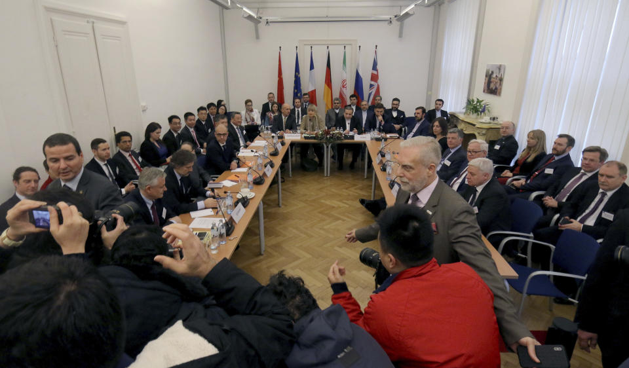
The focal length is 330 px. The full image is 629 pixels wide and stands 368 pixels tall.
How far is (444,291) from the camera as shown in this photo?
1332mm

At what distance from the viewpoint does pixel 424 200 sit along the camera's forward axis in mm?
2104

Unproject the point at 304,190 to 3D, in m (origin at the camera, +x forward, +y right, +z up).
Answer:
(6.30, -0.19, -0.13)

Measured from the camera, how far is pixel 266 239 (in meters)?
4.50

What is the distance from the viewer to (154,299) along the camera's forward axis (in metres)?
1.07

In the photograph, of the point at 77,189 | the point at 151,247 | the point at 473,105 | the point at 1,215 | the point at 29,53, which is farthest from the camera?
the point at 473,105

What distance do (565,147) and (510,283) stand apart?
2704 millimetres

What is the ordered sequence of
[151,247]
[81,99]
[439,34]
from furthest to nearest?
[439,34], [81,99], [151,247]

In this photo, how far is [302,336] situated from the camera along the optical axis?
45.0 inches

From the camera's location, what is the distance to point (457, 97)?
8.45 metres

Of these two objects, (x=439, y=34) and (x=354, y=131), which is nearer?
(x=354, y=131)

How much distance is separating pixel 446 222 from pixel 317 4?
9.41 metres

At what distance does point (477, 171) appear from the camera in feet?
10.6

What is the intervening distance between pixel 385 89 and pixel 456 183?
6906 millimetres

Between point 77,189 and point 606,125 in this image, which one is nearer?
point 77,189

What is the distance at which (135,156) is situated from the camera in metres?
5.18

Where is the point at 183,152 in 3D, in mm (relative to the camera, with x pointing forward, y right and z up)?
(3582, -1408, 334)

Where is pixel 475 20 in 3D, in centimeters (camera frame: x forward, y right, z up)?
(746, 359, 365)

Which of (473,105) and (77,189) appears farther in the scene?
(473,105)

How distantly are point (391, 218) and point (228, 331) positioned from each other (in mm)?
837

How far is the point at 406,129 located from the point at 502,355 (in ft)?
22.3

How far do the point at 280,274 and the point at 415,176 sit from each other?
1.15 metres

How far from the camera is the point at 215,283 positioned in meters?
1.23
